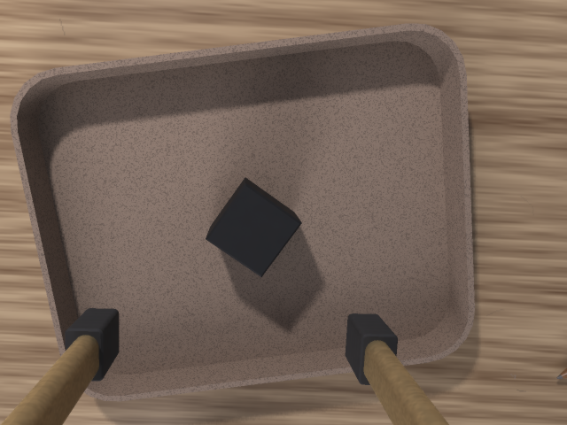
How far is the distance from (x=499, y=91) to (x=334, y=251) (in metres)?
0.13

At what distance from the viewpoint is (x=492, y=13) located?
9.68 inches

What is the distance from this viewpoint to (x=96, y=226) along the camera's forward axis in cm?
24.1

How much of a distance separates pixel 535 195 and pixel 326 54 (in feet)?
0.51

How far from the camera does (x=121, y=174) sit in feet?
0.78

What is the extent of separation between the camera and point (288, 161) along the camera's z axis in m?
0.25

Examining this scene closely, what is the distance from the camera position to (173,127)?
236 millimetres

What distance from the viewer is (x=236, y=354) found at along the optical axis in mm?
263

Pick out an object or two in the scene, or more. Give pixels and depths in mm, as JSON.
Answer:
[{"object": "cube", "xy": [253, 227], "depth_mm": 214}, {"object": "tray", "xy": [299, 138], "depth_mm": 244}]

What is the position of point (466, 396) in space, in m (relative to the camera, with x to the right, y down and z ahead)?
(0.121, 0.122, 0.287)

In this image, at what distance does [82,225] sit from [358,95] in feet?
0.59

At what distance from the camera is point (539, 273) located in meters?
0.28

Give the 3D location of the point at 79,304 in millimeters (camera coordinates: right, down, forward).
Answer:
(-126, 57, 248)

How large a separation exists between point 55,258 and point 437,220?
22.7 cm

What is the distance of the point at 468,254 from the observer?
242 millimetres
